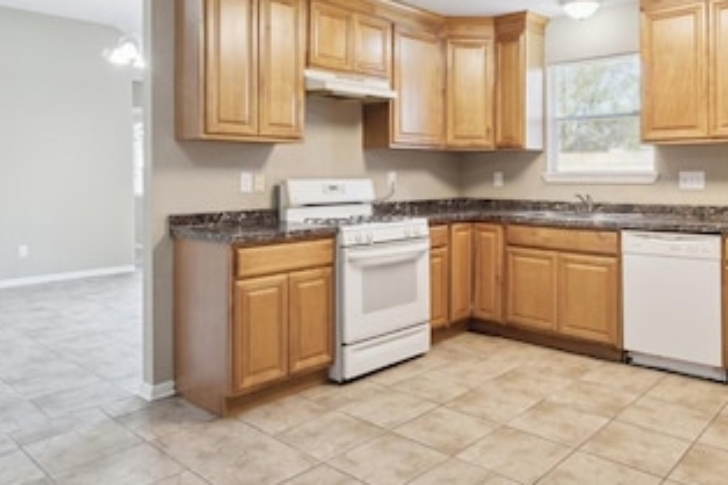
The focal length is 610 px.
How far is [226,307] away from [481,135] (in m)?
2.53

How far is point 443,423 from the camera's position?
10.3ft

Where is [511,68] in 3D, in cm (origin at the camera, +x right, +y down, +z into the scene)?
(122, -143, 474)

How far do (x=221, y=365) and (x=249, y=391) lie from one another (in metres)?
0.20

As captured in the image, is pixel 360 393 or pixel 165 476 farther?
pixel 360 393

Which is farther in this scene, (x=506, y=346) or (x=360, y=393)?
(x=506, y=346)

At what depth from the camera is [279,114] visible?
3.79m

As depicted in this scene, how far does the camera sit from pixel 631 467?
2.57 metres

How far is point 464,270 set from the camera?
15.3 feet

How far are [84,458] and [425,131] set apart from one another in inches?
117

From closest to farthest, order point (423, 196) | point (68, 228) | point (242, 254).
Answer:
1. point (242, 254)
2. point (423, 196)
3. point (68, 228)

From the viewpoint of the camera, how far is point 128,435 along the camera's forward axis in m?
3.28

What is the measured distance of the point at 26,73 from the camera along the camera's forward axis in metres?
6.94

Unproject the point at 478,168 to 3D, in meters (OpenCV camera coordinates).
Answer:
(1.07, -0.69, 5.40)

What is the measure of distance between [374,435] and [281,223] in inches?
63.2

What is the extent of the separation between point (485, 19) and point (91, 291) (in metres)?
4.90

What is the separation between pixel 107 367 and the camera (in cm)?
435

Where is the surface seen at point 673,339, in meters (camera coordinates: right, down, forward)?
(1.91, 0.59, 3.58)

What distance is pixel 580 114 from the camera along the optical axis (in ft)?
15.3

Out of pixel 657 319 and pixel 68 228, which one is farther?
pixel 68 228

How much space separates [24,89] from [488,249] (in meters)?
5.41

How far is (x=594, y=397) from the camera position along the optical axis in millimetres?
3354

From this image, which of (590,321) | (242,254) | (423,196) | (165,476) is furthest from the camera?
(423,196)
